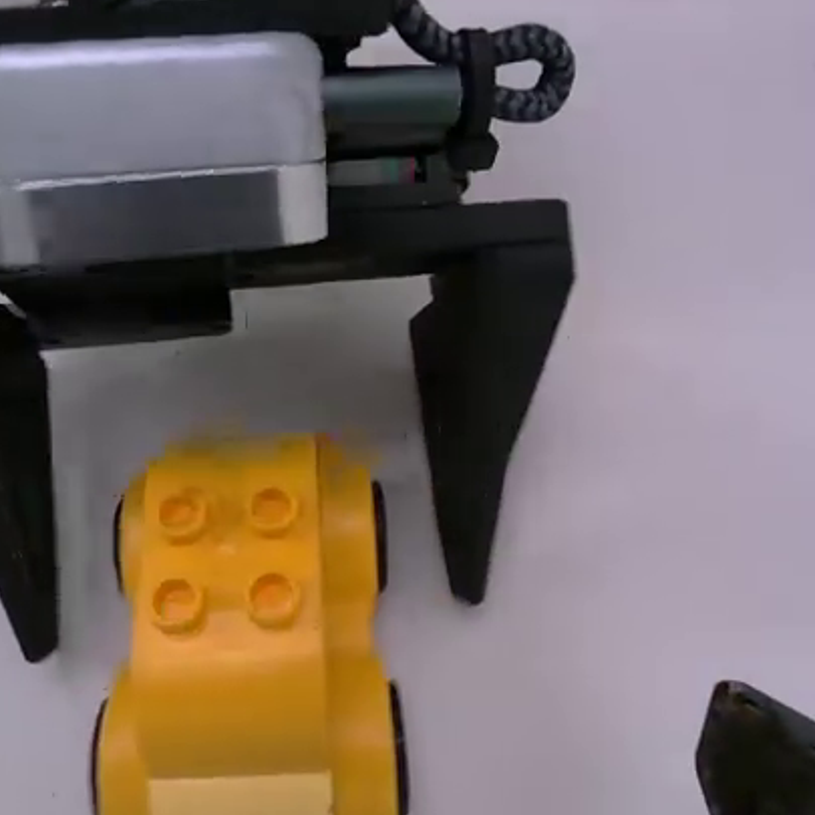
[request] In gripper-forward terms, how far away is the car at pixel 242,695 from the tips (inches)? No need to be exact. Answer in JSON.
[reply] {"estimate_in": 1}
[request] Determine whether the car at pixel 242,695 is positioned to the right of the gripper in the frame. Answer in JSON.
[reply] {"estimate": false}
